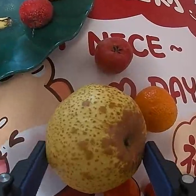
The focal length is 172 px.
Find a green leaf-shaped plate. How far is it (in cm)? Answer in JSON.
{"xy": [5, 50], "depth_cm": 14.6}
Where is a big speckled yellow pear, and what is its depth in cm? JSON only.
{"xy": [94, 139], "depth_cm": 8.6}
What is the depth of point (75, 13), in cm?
15.8
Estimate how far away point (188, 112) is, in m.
0.171
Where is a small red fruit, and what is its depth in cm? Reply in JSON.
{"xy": [113, 55], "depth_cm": 14.3}
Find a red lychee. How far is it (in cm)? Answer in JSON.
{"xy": [36, 12], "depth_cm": 13.9}
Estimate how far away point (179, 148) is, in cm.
15.6
